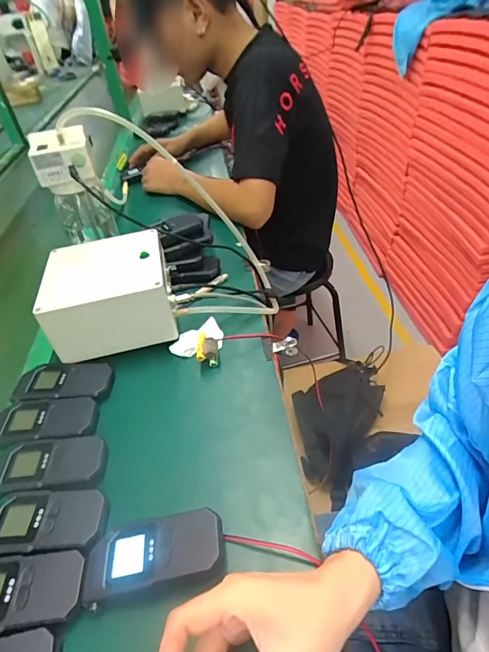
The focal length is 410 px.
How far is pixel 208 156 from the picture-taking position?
1.112 meters

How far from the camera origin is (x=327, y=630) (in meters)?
0.268

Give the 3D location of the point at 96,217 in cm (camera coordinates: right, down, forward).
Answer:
(-24.9, -18.2, 68.5)

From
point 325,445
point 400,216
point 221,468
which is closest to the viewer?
point 221,468

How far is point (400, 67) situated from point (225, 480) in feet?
5.535

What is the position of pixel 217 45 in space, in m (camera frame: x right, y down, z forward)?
(-0.059, -0.606, 0.881)

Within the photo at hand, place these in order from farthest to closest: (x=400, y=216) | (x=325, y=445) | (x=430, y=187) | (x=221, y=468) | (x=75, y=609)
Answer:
(x=400, y=216) → (x=430, y=187) → (x=325, y=445) → (x=221, y=468) → (x=75, y=609)

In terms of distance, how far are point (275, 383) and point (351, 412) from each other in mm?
399

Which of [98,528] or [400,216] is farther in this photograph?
[400,216]

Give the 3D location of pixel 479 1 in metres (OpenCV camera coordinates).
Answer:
(0.742, -1.026, 1.290)

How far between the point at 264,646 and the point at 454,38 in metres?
1.461

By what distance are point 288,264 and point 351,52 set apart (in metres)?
1.445

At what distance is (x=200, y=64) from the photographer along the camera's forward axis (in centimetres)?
102.1

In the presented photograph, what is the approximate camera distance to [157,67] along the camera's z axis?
1.023 m

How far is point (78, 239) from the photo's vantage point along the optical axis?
0.680m

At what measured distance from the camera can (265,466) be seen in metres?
0.415

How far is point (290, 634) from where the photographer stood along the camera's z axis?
0.860 ft

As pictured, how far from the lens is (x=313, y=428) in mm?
827

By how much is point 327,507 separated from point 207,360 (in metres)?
0.431

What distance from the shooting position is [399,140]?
1519 mm

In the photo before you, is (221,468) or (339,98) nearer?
(221,468)

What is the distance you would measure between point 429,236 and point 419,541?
1323mm

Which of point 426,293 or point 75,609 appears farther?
point 426,293
